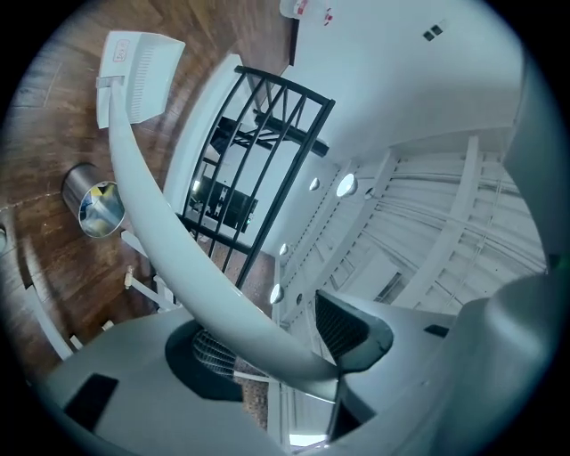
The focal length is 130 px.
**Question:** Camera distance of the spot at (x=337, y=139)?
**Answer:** 3.30 m.

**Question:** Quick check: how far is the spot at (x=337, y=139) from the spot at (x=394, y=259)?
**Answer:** 3.38 m.

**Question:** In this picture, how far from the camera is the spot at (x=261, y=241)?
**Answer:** 1.16 m.

